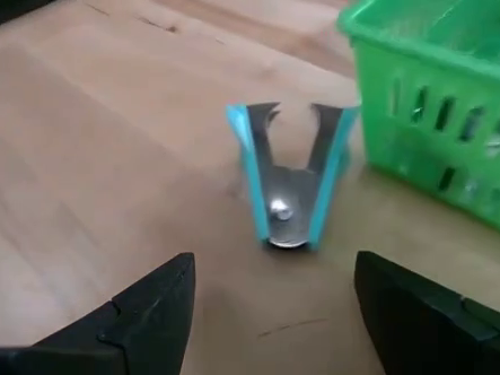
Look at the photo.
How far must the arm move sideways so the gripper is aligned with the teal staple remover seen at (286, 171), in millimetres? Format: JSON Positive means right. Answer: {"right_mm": 5}
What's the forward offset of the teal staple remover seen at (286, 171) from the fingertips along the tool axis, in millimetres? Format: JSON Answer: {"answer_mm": 43}
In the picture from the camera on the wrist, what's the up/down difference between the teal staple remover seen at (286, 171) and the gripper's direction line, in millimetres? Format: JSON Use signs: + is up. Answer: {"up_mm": 17}
